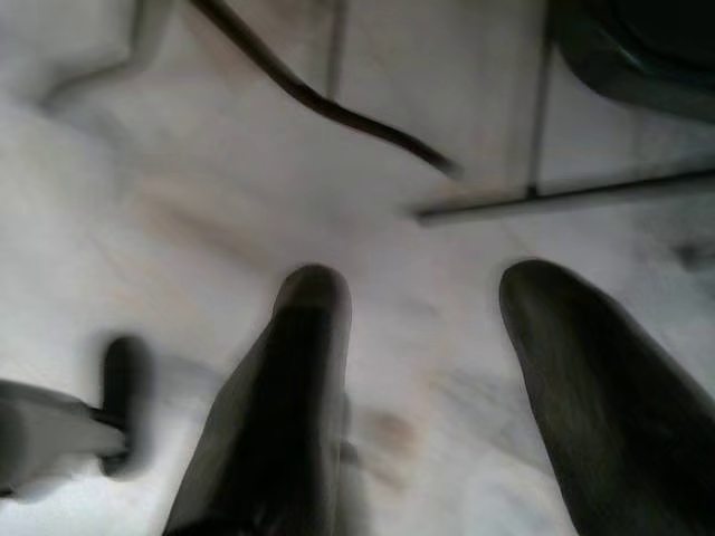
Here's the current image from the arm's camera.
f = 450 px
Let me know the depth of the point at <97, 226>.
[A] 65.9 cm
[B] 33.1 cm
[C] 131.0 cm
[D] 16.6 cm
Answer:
A
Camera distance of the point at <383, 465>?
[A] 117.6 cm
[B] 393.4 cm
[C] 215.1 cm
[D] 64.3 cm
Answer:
D
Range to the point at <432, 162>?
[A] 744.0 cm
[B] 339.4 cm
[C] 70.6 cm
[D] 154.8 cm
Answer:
C
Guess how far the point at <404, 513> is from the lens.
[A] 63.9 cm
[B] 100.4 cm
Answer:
A
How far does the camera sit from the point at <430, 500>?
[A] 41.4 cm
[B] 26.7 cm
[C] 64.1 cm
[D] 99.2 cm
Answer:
C
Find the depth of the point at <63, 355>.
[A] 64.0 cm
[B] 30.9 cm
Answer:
A
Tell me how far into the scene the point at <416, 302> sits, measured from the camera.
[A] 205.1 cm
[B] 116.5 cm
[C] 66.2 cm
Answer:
C
